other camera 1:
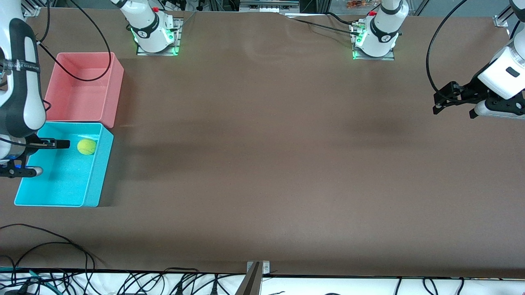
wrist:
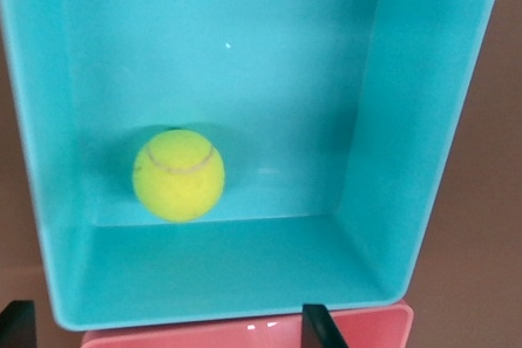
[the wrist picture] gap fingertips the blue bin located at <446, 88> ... 20.0 centimeters
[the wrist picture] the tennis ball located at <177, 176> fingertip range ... 13.6 centimeters
